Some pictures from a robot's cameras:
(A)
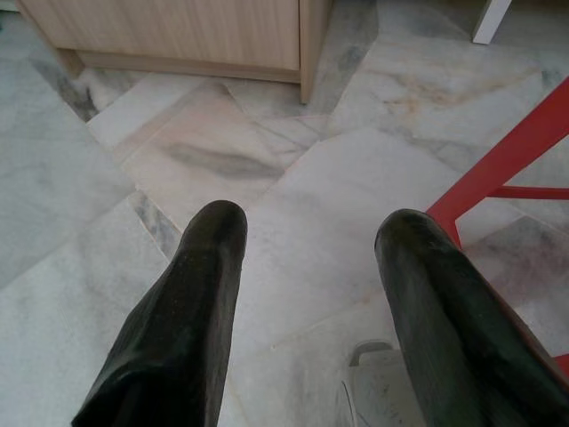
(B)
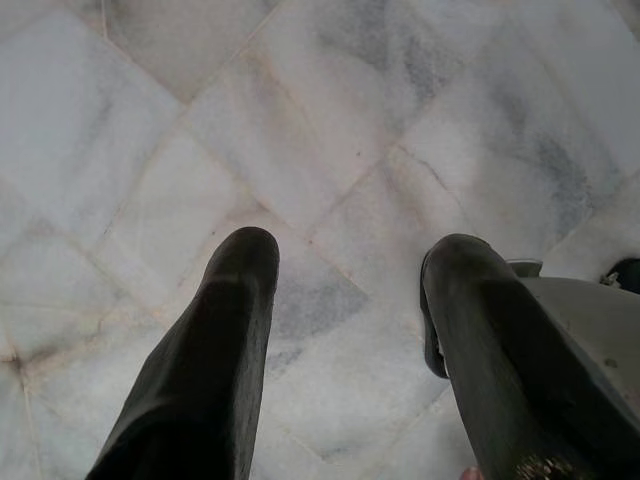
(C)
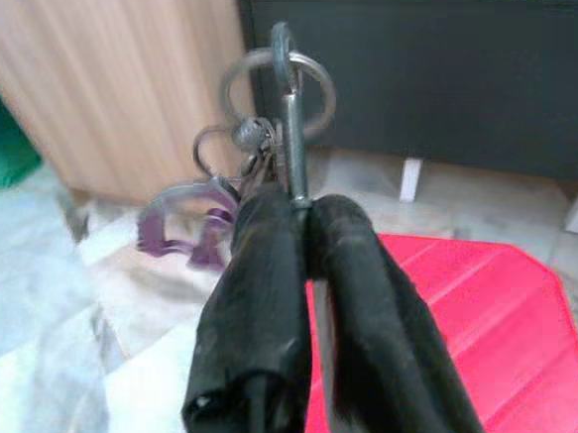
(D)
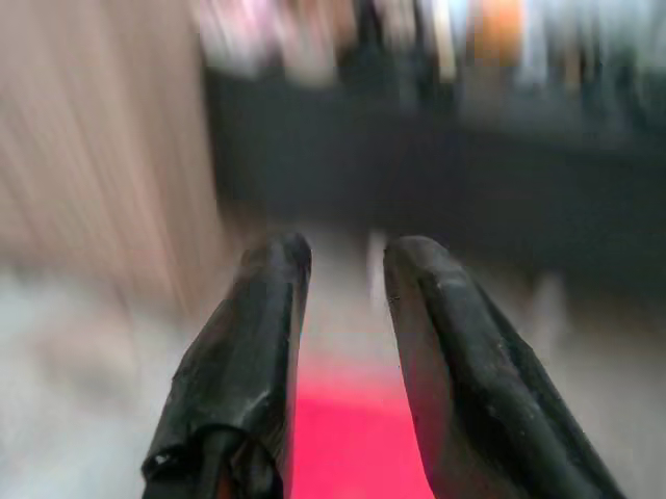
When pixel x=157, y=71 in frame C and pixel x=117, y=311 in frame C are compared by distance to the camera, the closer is pixel x=157, y=71 in frame C.
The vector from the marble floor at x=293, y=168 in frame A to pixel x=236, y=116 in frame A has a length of 7.4 inches.
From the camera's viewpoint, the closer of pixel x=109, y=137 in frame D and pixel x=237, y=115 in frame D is pixel x=109, y=137 in frame D.
